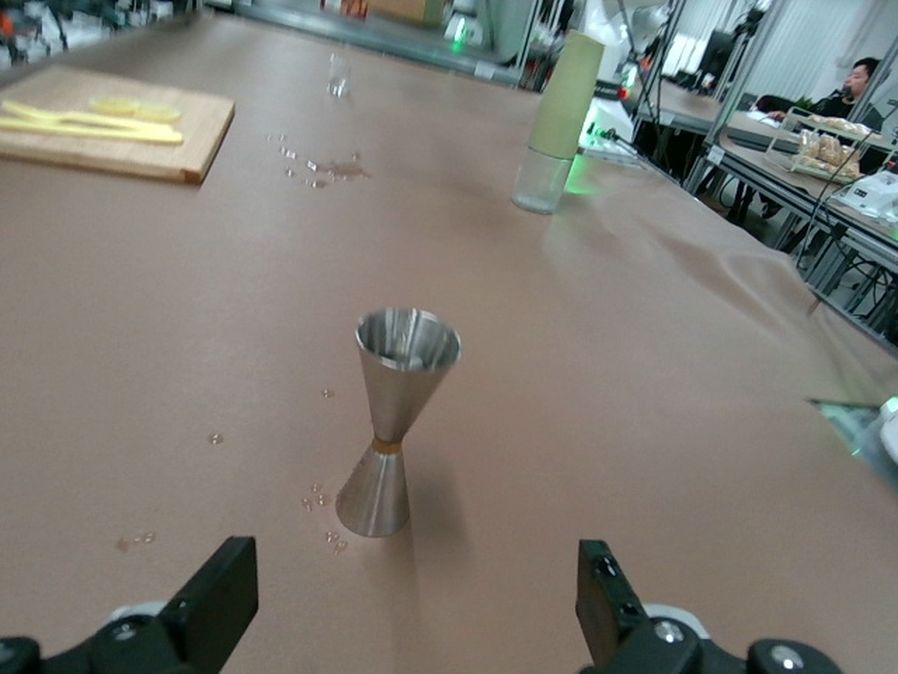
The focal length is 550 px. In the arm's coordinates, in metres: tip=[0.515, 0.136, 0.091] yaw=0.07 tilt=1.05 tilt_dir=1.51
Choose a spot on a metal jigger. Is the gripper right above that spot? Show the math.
Metal jigger: at (410, 350)
Where the gripper would land: below the picture
Error right in the picture: about -0.008 m
Error up in the picture: about 0.105 m
Picture right, in the arm's axes = (cos(yaw), sin(yaw)) = (cos(0.07), sin(0.07)) = (0.998, 0.070)
Picture up, in the arm's axes = (-sin(yaw), cos(yaw)) = (-0.070, 0.998)
Move = error right * picture right + error up * picture up = -0.008 * (0.998, 0.070) + 0.105 * (-0.070, 0.998) = (-0.015, 0.104) m
Goal = tip + move = (0.515, 0.136) + (-0.015, 0.104) = (0.500, 0.240) m
Distance to move = sqrt((-0.015)^2 + 0.104^2) = 0.105 m
Lined up (within 0.02 m)? 0.105 >= 0.02, so no
